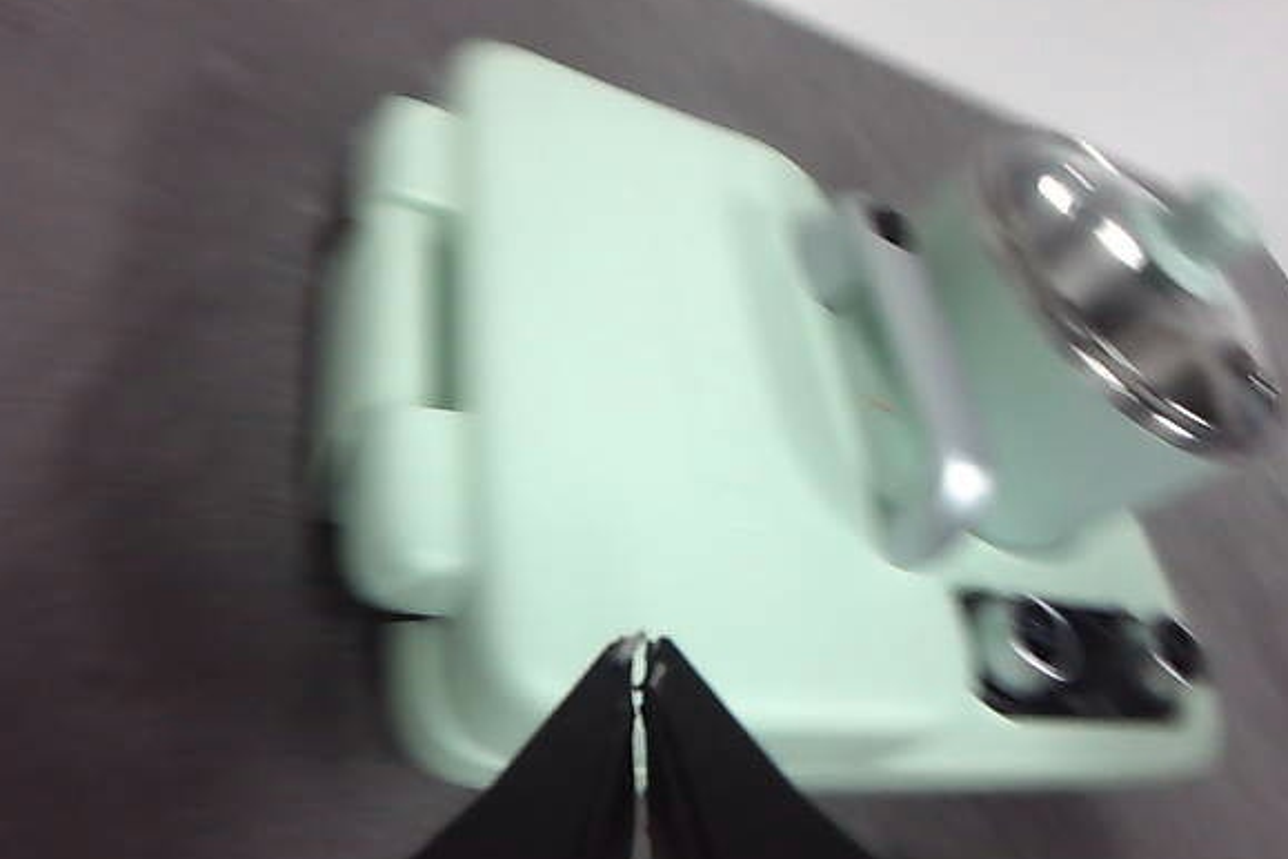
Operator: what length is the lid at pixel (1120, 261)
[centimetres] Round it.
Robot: Probably 15 cm.
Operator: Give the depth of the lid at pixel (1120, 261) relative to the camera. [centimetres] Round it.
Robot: Maybe 39 cm.
